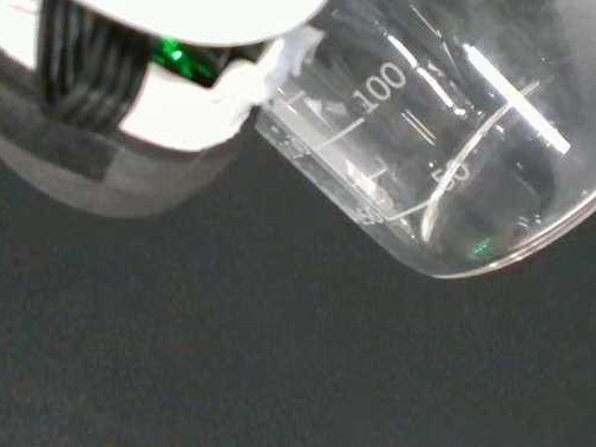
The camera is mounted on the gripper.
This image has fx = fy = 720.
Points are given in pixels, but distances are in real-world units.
line length pixel (497, 291) to pixel (491, 346): 23 mm
range to pixel (267, 245): 269 mm
3D dist pixel (496, 405) to pixel (269, 244): 116 mm
pixel (496, 405) depth: 294 mm
direct distance pixel (308, 407)–pixel (50, 407): 90 mm
pixel (308, 407) distance from lens: 268 mm
